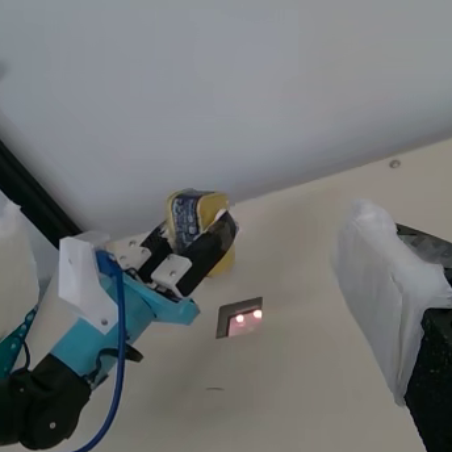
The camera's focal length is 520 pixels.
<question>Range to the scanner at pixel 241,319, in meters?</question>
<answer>About 0.658 meters</answer>
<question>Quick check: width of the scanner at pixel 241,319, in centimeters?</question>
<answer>About 5.9 centimeters</answer>
